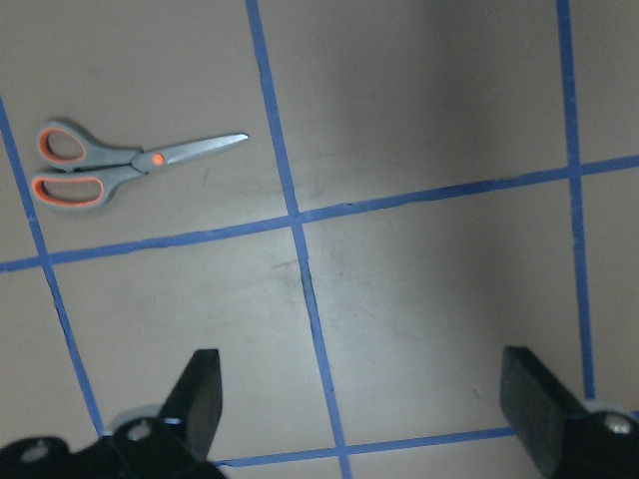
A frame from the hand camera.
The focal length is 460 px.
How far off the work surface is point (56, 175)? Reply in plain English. It's 0.018 m up.
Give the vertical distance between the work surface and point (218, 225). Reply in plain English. Its height is 0.000 m.
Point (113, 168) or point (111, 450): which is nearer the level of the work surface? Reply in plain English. Point (113, 168) is lower.
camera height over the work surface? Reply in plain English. The camera is at 0.400 m.
